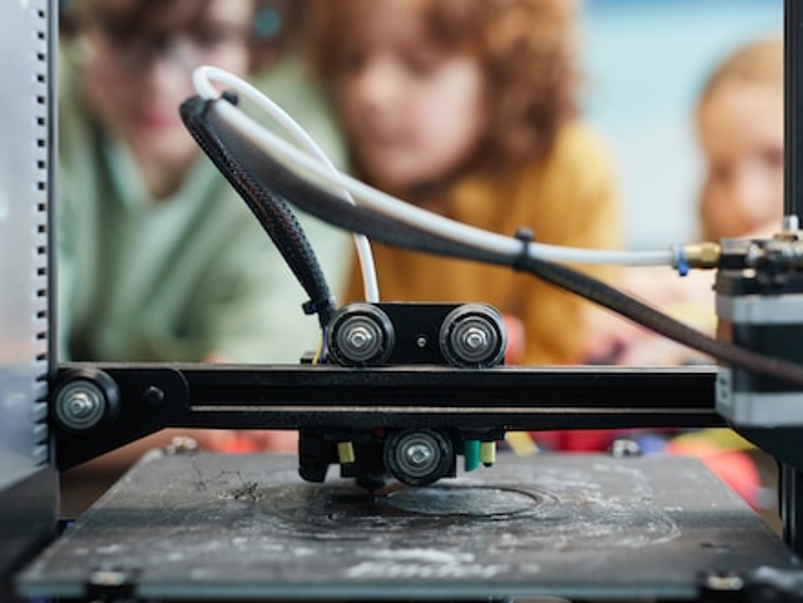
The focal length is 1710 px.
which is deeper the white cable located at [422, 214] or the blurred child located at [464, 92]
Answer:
The blurred child
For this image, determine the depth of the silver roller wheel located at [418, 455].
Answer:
61.2 cm
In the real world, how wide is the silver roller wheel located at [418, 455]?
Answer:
2.5 cm
